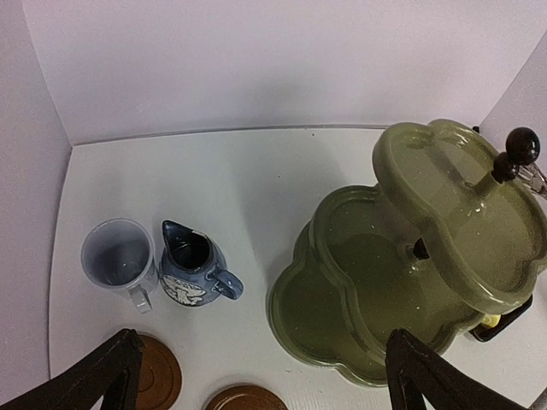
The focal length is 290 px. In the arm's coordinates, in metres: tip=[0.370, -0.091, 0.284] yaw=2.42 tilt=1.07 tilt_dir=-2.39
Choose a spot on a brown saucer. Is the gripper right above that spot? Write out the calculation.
Brown saucer: at (160, 383)
Where the gripper would land: (225, 372)
Error right in the picture ≈ -0.080 m
Error up in the picture ≈ -0.024 m
Picture right, in the arm's axes = (cos(yaw), sin(yaw)) = (cos(2.42), sin(2.42)) = (-0.751, 0.661)
Picture up, in the arm's axes = (-sin(yaw), cos(yaw)) = (-0.661, -0.751)
Move = error right × picture right + error up × picture up = -0.080 × (-0.751, 0.661) + (-0.024) × (-0.661, -0.751) = (0.076, -0.035) m
New position = tip + move = (0.370, -0.091) + (0.076, -0.035) = (0.446, -0.126) m
Distance to move = √(0.076² + (-0.035)²) = 0.084 m
Lined up (within 0.02 m)? 0.084 ≥ 0.02, so no
